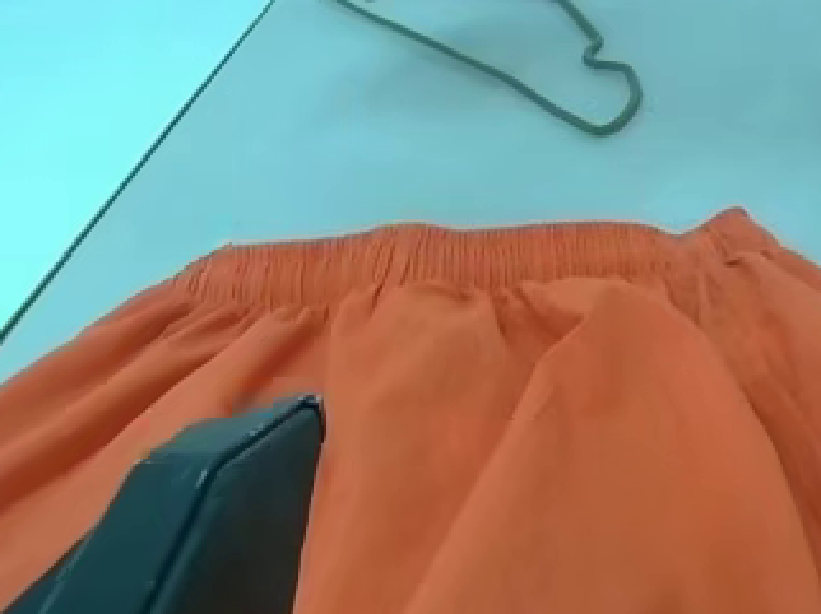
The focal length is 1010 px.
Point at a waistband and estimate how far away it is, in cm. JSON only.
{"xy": [289, 273], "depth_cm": 39.2}
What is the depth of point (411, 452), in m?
0.301
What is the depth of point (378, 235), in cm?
39.2
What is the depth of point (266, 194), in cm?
46.2
